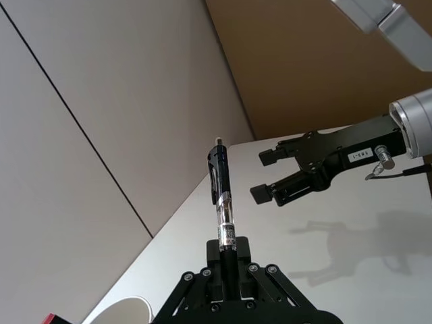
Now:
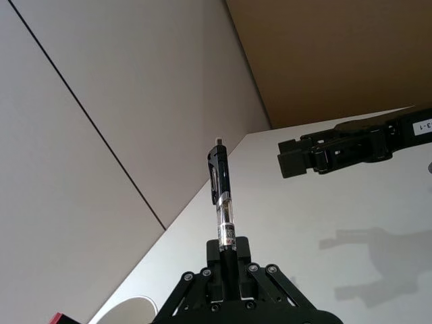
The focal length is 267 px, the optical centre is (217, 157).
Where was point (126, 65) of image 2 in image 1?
[116, 77]
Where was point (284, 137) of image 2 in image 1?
[263, 147]
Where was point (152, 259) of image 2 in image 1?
[140, 267]
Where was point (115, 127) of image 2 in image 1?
[105, 136]
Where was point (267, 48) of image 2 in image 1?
[250, 64]
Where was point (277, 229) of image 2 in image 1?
[262, 233]
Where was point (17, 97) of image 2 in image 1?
[9, 106]
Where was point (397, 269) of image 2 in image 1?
[371, 264]
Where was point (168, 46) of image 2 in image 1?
[156, 60]
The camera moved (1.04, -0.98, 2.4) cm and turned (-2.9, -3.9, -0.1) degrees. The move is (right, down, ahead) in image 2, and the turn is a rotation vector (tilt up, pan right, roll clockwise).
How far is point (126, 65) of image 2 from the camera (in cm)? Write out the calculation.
In image 1: (116, 77)
Lens distortion: small
Without the rotation = (116, 77) rotated by (2.9, 3.9, 0.1) degrees = (135, 64)
Shift in x = 135 - 126 = 9 px, too small to triangulate
Depth by eye ≈ 53.3 cm
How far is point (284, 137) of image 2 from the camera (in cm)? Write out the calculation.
In image 1: (263, 147)
Lens distortion: small
Without the rotation = (263, 147) rotated by (2.9, 3.9, 0.1) degrees = (282, 133)
Shift in y = 133 - 137 = -4 px, too small to triangulate
Depth by eye ≈ 73.8 cm
